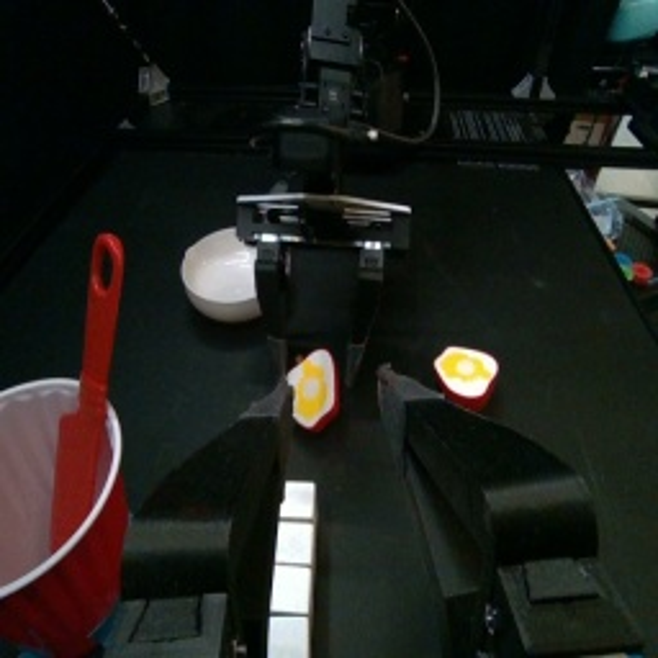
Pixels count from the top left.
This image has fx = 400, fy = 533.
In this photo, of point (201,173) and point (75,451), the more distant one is point (201,173).
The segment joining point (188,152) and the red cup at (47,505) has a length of 61.9 cm.
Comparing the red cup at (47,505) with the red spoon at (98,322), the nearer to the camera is the red spoon.
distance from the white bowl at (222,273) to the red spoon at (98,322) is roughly 29.7 cm
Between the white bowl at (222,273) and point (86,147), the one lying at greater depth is point (86,147).
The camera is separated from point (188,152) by 78.7 cm.
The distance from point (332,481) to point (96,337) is 20.8 cm.
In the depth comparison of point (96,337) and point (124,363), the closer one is point (96,337).
